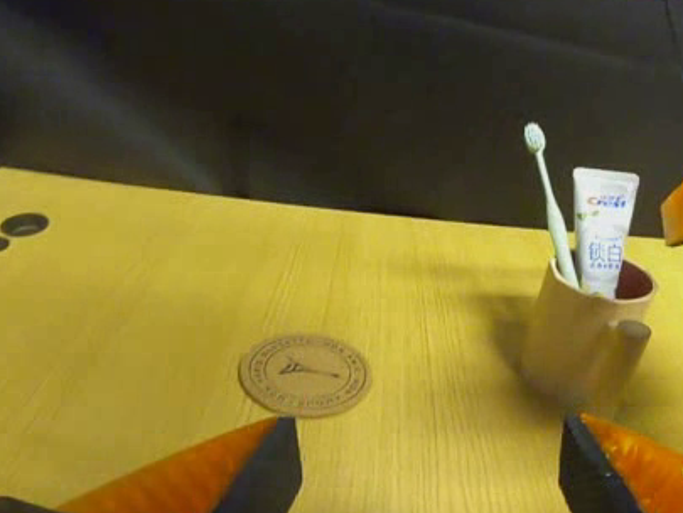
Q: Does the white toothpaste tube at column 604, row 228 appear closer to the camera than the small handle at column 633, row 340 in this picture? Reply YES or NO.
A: NO
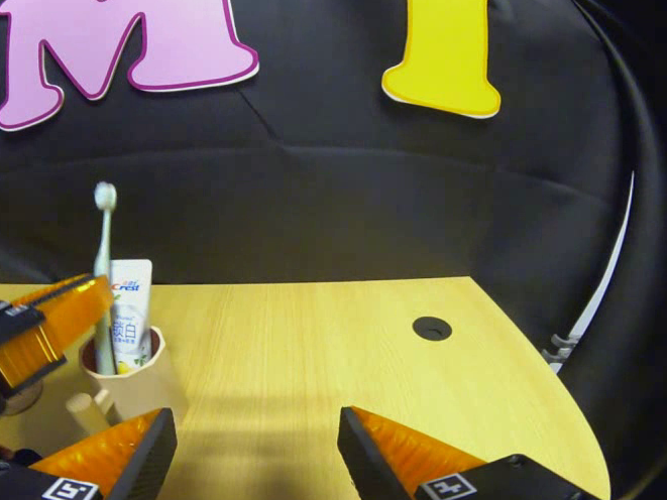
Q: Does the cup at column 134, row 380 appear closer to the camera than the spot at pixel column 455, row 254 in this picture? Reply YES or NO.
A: YES
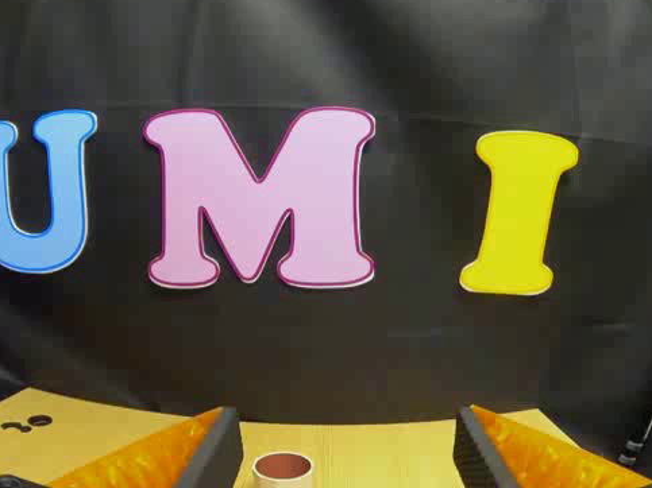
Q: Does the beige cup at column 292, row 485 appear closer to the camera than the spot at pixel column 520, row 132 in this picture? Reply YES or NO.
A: YES
